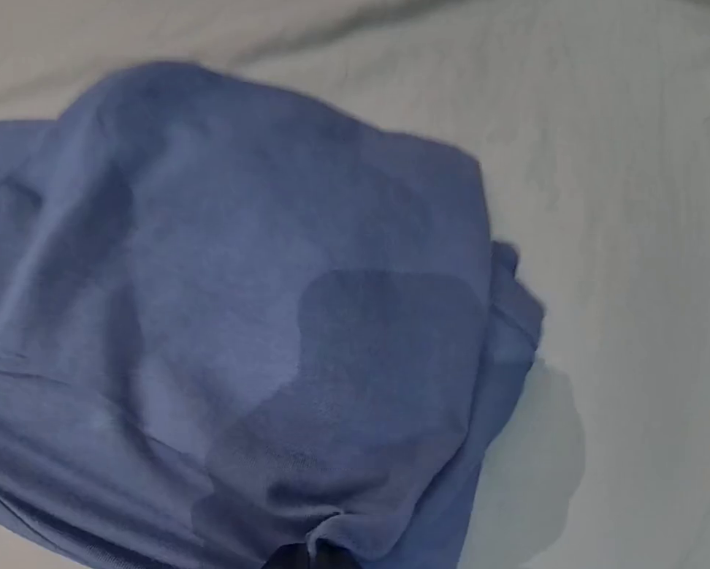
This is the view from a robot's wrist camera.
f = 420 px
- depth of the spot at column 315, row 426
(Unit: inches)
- 5.1 in or so.
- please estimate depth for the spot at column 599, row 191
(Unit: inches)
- Approximately 6.8 in.
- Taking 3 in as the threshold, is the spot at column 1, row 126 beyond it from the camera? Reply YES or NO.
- YES
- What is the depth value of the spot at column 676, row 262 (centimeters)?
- Estimated at 16.7 cm.
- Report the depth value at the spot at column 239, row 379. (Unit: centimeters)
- Around 13.6 cm.
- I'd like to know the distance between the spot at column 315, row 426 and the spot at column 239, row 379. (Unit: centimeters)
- Just about 3.2 cm.
